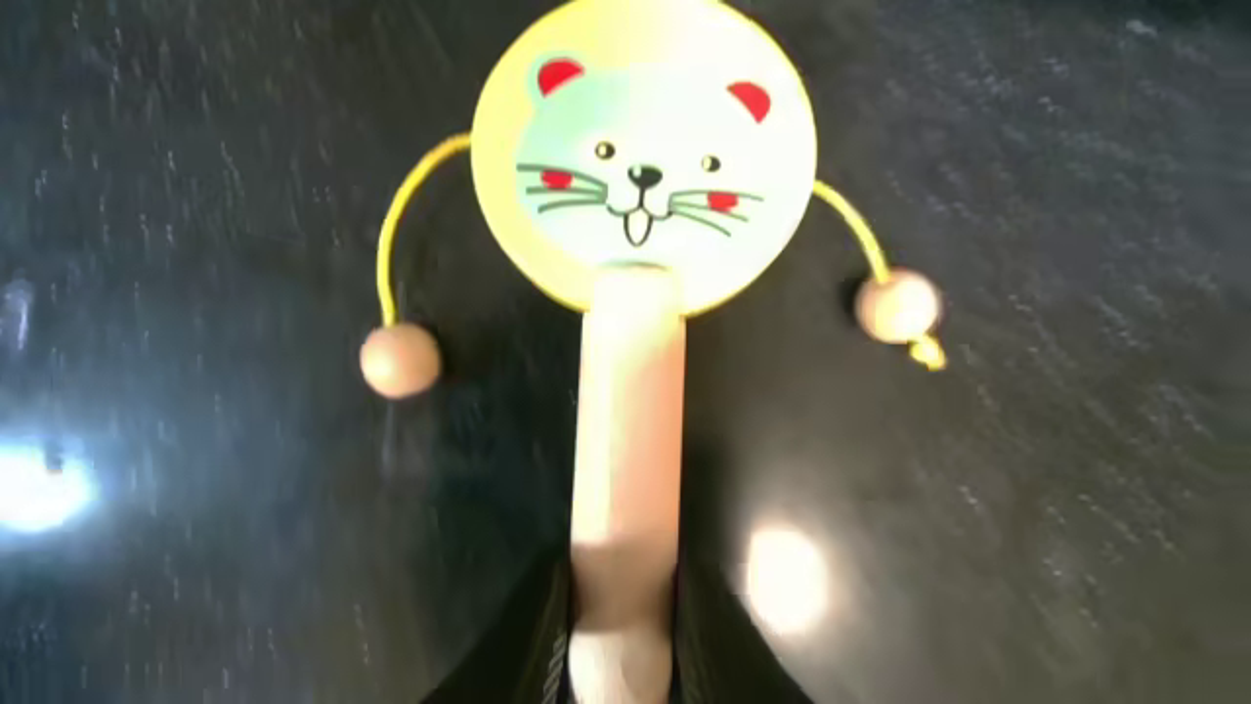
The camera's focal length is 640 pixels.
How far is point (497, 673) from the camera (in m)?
0.07
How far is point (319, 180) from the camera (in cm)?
10.5
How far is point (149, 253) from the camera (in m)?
0.10
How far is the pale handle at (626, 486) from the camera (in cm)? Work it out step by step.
Actual span ~ 1.4 cm
Edges: (575, 484), (678, 488)
Span in the image = sqrt((678 - 575)**2 + (488 - 484)**2) = 103 px
Distance from the camera = focal length * actual span / span in the image = 640 * 1.4 / 103 = 8.7 cm
